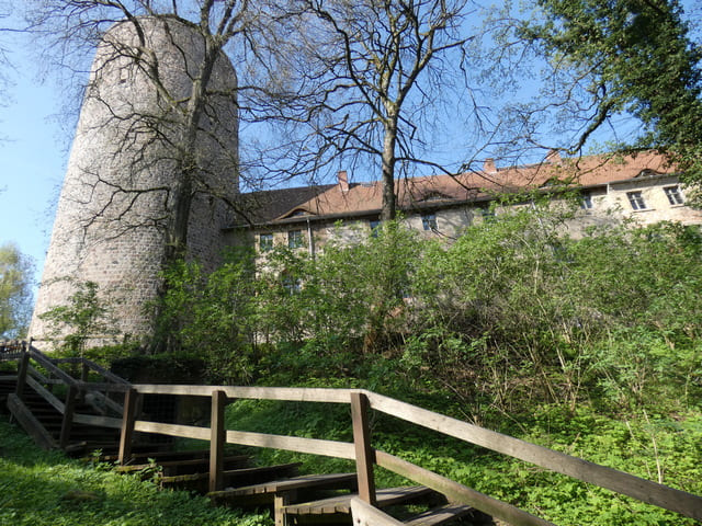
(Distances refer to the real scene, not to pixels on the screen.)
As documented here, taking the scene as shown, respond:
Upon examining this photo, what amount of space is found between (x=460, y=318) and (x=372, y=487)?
547 cm

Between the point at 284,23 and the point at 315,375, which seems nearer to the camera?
the point at 315,375

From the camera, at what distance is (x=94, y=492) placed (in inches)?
127

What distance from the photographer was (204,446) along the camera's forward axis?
588 cm

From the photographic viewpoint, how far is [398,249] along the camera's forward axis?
8258 millimetres

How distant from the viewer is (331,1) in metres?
10.2

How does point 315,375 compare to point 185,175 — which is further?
point 185,175

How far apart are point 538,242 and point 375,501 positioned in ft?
21.2

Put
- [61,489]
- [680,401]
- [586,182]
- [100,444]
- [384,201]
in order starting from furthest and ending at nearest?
[586,182] > [384,201] > [680,401] > [100,444] > [61,489]

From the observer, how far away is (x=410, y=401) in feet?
21.8

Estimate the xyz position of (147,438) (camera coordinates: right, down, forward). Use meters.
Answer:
(-3.06, 2.65, 5.64)

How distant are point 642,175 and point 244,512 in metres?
22.0

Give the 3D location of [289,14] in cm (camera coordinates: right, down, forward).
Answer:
(-159, -636, 960)

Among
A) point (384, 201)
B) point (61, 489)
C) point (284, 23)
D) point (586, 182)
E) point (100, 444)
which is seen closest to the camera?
point (61, 489)

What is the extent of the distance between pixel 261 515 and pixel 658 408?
248 inches

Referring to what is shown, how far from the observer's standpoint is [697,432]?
445 cm

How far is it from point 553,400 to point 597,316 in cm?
182

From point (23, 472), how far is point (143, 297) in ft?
40.5

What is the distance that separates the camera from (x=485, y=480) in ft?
14.8

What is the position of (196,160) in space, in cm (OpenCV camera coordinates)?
(-420, -279, 1021)

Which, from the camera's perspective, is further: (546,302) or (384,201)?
(384,201)

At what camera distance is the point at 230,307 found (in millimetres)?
7891

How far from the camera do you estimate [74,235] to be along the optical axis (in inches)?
621
